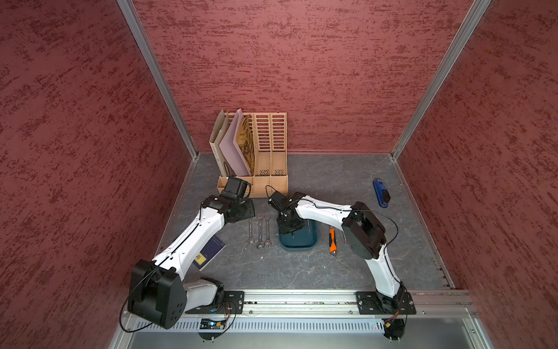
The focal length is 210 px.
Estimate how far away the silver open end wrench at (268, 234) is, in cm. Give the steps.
Opposite edges: (268, 221), (268, 247)
Physical size ~ 11.2 cm
Size in pixels = 247 - 221 = 26 px
Distance = focal length * physical size / size in pixels = 210 * 11.2 / 26 = 90.5 cm
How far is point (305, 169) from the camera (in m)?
1.16
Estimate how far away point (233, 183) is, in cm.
65.3
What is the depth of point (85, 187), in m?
0.59
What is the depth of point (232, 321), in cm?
70.3
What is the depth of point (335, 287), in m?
0.79
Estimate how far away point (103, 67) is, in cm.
64.3
